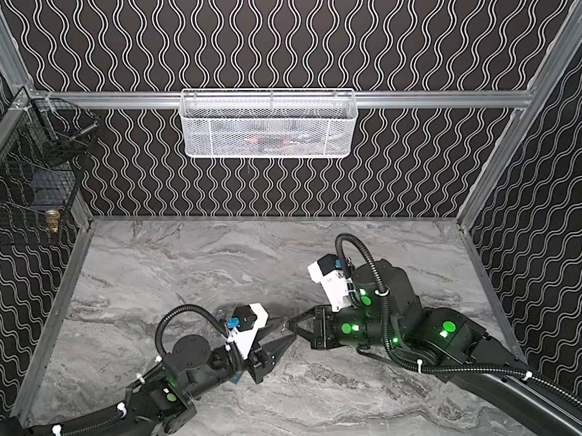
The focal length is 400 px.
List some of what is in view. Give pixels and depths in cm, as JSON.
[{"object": "aluminium back crossbar", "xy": [40, 98], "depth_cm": 92.2}]
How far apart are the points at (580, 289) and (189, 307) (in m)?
0.788
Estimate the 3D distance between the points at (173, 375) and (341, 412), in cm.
45.2
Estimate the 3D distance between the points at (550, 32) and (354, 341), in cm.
81.7
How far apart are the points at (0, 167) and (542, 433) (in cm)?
97.2
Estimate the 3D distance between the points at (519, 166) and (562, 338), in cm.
43.4
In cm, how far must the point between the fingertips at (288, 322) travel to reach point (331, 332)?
10.4
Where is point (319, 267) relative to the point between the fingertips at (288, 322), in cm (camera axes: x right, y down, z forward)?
4.7, -9.7, -4.8
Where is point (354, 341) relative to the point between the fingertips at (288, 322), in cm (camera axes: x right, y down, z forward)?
8.9, 1.3, -10.2
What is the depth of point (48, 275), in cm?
106.1
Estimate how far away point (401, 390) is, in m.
0.894
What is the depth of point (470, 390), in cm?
47.8
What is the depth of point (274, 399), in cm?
88.0
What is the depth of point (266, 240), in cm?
116.9
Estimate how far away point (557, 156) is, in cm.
87.9
